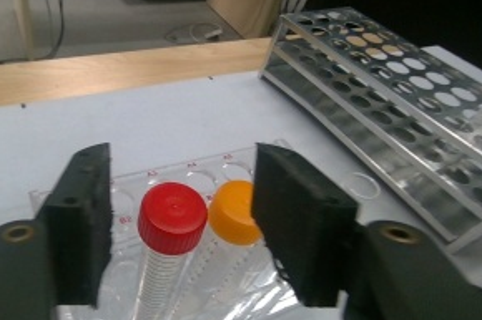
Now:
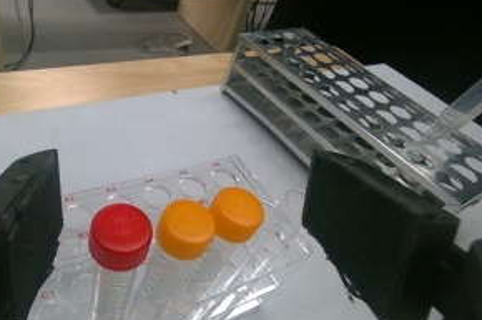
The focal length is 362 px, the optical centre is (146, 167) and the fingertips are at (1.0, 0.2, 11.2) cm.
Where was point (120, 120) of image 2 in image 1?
[156, 106]
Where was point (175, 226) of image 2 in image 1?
[230, 208]
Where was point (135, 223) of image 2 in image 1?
[189, 203]
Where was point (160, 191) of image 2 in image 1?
[203, 176]
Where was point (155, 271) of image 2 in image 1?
[204, 257]
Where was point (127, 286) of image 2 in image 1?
[176, 272]
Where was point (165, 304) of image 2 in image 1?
[210, 294]
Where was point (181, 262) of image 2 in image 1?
[234, 248]
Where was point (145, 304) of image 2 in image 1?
[189, 293]
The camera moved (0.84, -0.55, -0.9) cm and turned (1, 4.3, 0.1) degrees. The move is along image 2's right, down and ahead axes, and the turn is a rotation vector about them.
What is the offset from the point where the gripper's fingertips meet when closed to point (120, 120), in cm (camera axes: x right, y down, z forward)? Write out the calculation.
Same point in image 1: (156, 106)
Lens distortion: small
Corrected for the turn = (156, 106) rotated by (-1, -4.3, -0.1) degrees = (129, 112)
Shift in x = 129 - 120 = 9 px, too small to triangulate
Depth ≈ 36.0 cm
Right of the camera = (x - centre x) × depth / focal length = (120 - 146) × 36.0 / 362 = -2.6 cm
Down from the camera = (y - centre y) × depth / focal length = (120 - 167) × 36.0 / 362 = -4.7 cm
Offset = (right, down, depth) - fingertips = (-2.6, -4.7, 36.0) - (1.0, 0.2, 11.2) = (-3.6, -4.9, 24.8) cm
Between the fingers? no
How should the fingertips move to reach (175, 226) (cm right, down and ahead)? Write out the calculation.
Same point in image 1: (230, 208)
Lens distortion: small
Corrected for the turn = (230, 208) rotated by (-1, -4.3, -0.1) degrees = (202, 214)
Shift in x = 202 - 175 = 27 px
Pixels from centre = 202 - 146 = 56 px
Depth = (focal length × move right - pixels from centre × move ahead) / shift = (362 × 0.84 - 56 × (-0.9)) / 27 = (304.08 - (-50.4)) / 27 = 354.48 / 27 = 13.1 cm
Right of the camera = (x - centre x) × depth / focal length = (175 - 146) × 13.1 / 362 = 1.0 cm
Down from the camera = (y - centre y) × depth / focal length = (226 - 167) × 13.1 / 362 = 2.1 cm
Offset = (right, down, depth) - fingertips = (1.0, 2.1, 13.1) - (1.0, 0.2, 11.2) = (0.0, 1.9, 1.9) cm
Between the fingers? no
